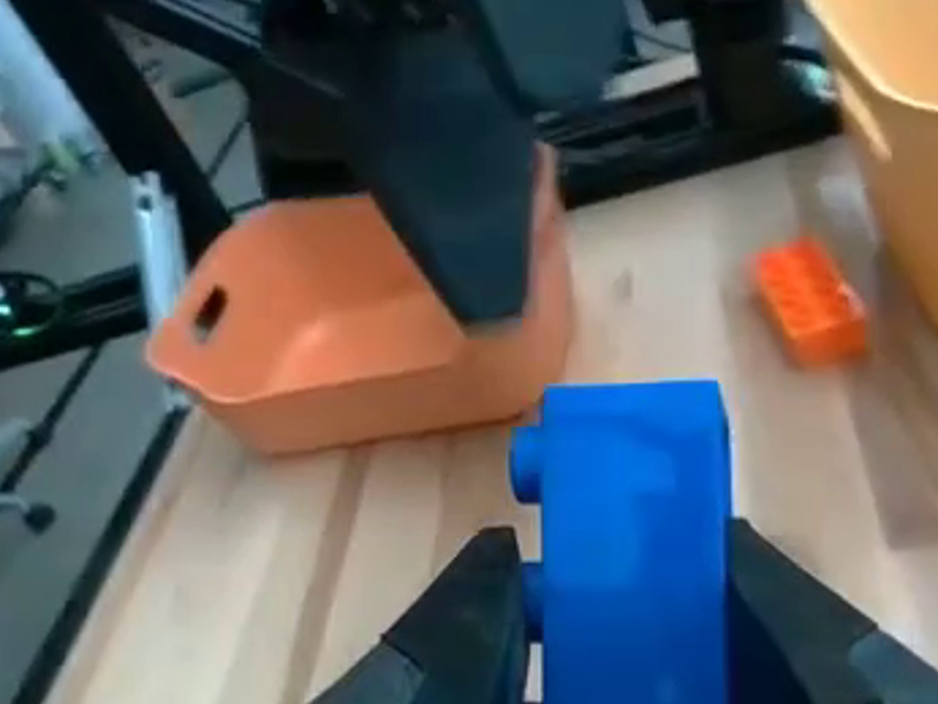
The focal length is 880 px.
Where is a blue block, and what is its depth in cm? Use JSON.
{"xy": [621, 460], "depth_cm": 9.3}
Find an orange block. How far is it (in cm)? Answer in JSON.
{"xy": [814, 305], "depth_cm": 37.5}
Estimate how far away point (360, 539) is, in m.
0.402
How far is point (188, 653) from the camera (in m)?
0.388
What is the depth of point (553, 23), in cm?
9.7
